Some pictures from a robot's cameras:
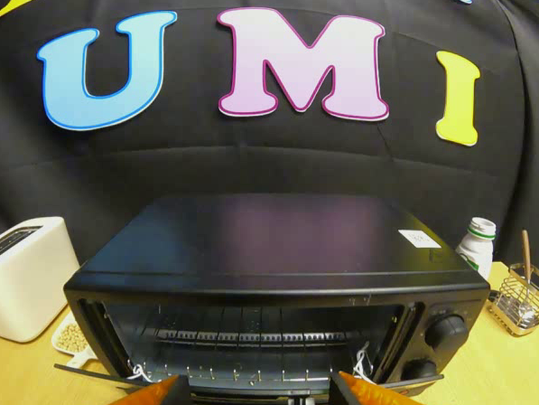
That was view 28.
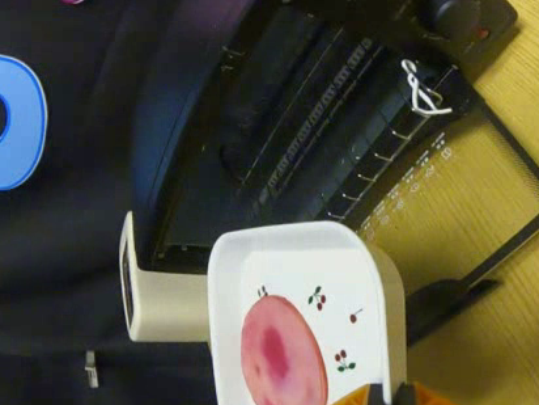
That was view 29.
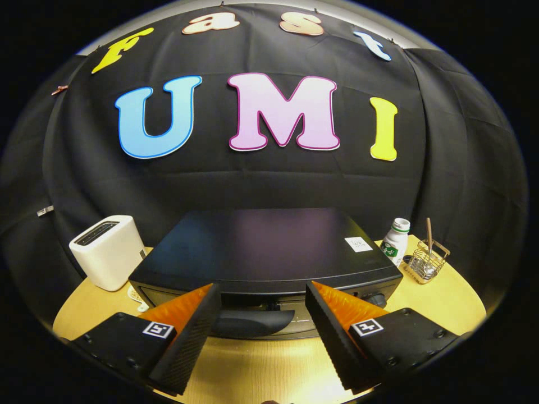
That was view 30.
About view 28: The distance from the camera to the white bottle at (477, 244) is thirty-two centimetres.
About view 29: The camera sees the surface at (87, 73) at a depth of sixty-five centimetres.
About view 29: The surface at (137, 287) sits fifty-nine centimetres from the camera.
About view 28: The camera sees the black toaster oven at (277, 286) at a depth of eighteen centimetres.
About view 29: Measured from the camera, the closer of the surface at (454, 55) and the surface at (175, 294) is the surface at (454, 55).
